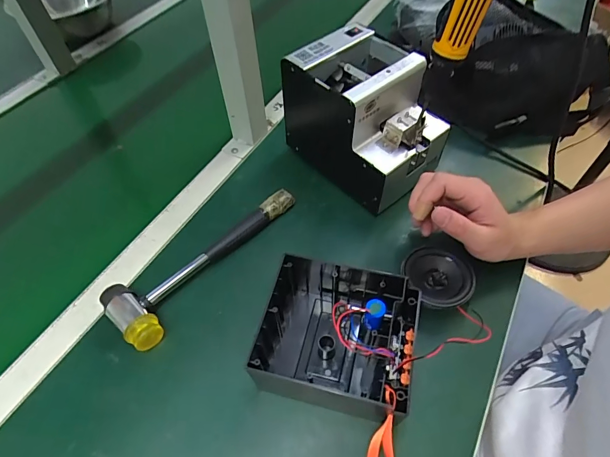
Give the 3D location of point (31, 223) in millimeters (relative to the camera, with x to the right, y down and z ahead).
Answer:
(-578, -11, 825)

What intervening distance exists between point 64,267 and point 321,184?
70.2 centimetres

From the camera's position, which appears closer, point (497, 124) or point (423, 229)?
point (423, 229)

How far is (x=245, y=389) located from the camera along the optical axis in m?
0.39

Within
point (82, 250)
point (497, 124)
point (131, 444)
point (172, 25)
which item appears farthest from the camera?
point (82, 250)

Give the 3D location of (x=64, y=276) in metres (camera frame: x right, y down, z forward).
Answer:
(-0.562, 0.112, 0.913)

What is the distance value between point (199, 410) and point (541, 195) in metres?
0.49

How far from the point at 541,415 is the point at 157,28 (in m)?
0.76

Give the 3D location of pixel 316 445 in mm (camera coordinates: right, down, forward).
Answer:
(11, 196, 352)

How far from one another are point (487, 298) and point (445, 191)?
0.433 ft

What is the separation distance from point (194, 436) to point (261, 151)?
37.0 cm

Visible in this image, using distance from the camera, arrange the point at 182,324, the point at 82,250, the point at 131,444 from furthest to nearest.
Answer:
1. the point at 82,250
2. the point at 182,324
3. the point at 131,444

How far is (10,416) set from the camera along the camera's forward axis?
1.236ft

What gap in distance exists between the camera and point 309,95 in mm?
522

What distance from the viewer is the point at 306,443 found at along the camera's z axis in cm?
35.3

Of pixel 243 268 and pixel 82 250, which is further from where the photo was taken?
pixel 82 250

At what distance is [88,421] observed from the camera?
370 millimetres

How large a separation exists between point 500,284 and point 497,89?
0.949ft

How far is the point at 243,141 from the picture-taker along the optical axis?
0.60 m

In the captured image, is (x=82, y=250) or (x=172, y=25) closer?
(x=172, y=25)

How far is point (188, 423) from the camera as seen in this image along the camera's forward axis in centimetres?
36.4

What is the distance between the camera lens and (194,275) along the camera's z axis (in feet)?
1.49

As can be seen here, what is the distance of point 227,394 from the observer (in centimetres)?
38.1
